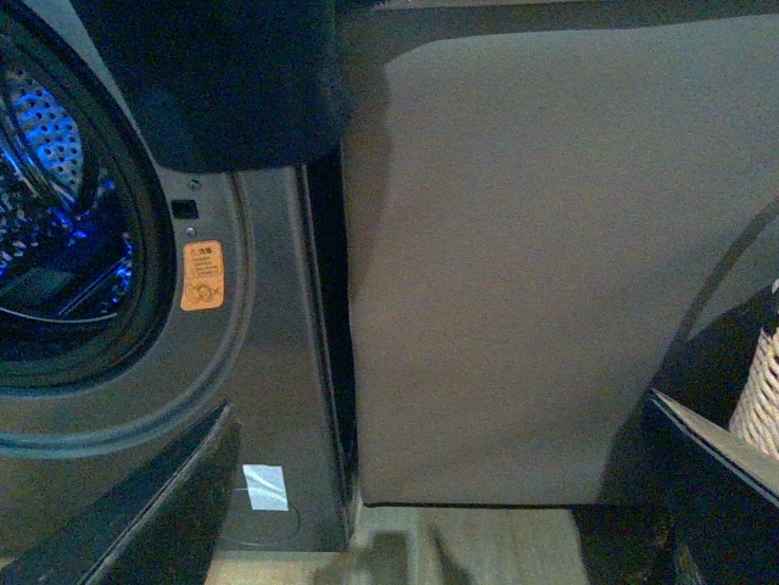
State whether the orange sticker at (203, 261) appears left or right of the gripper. left
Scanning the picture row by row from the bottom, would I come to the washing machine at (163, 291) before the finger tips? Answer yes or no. No.
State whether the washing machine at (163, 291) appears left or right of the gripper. left
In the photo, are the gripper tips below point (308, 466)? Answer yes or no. No.
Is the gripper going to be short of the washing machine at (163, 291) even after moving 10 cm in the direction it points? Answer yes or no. Yes.
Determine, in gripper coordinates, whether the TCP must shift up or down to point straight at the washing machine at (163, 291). down
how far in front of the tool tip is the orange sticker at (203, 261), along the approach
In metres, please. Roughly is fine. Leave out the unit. 0.28
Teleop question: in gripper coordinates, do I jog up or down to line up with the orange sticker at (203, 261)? down
